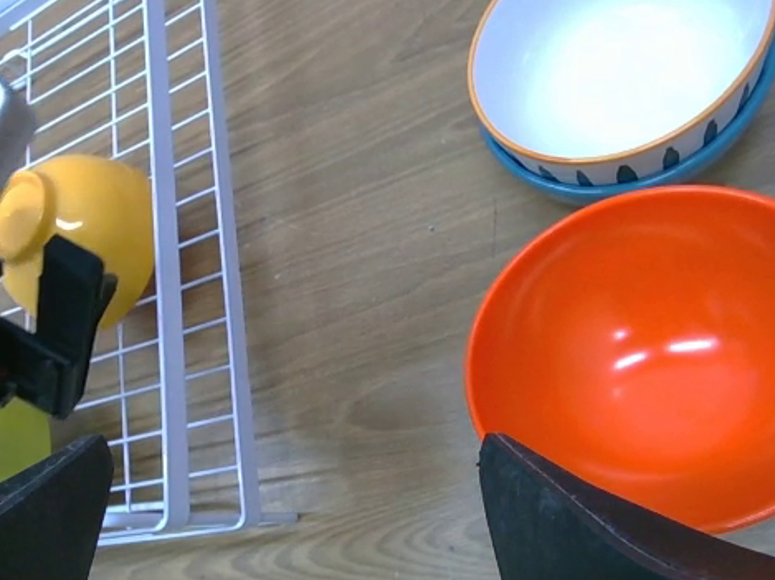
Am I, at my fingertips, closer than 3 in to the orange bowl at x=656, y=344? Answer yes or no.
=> no
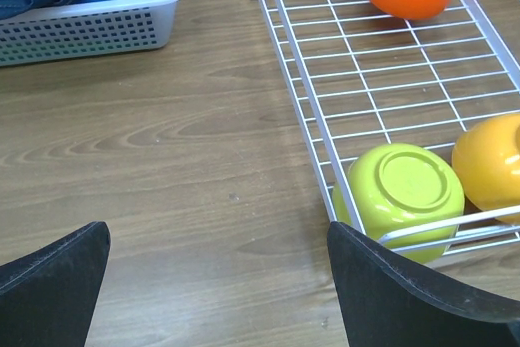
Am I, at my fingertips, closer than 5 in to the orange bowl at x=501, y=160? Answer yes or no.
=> no
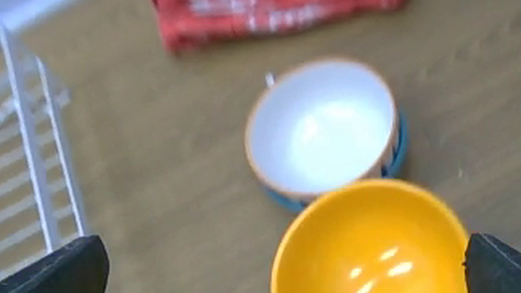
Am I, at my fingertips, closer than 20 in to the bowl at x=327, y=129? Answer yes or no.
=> yes
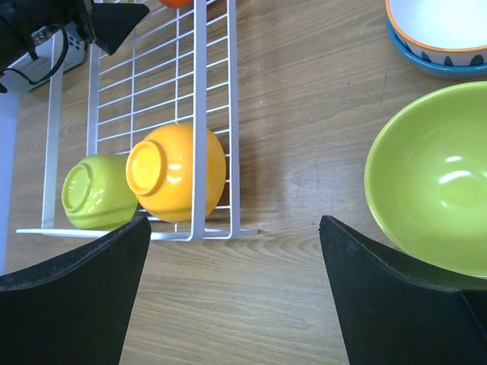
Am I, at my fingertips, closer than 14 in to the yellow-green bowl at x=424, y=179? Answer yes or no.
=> yes
